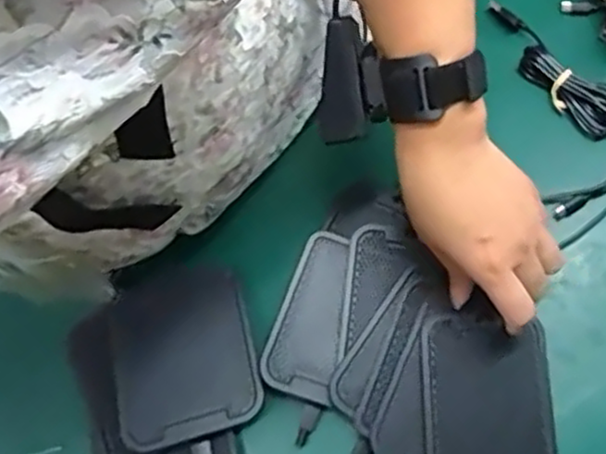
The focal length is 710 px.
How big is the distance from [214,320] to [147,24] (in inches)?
11.07

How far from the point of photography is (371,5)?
0.358 m

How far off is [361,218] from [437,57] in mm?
166

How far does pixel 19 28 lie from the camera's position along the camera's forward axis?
0.203 metres

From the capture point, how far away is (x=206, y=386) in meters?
0.465

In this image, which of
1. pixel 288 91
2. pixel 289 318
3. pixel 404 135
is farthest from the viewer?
pixel 289 318

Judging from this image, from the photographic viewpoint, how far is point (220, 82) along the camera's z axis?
35.9 centimetres

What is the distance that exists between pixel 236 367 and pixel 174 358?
3.7 cm

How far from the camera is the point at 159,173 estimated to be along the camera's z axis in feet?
1.237

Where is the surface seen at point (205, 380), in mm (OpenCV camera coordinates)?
(-54, 90, 466)

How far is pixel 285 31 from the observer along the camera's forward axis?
0.386m

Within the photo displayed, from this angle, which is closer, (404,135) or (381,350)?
(404,135)

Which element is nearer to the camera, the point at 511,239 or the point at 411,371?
the point at 511,239

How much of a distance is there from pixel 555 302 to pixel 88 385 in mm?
294

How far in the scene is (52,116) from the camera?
225 mm

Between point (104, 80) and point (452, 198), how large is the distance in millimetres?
205

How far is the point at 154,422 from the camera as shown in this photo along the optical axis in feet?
1.495

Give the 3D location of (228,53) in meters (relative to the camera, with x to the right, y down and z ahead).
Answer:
(-0.035, -0.086, 0.353)

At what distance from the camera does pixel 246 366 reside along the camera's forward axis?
46.8 cm

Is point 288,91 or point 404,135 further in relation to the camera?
point 288,91

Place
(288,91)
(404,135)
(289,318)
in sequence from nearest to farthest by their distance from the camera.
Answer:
(404,135) < (288,91) < (289,318)

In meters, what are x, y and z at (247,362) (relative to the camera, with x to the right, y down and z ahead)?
(-0.030, 0.081, 0.469)

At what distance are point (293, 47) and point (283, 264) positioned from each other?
158 millimetres
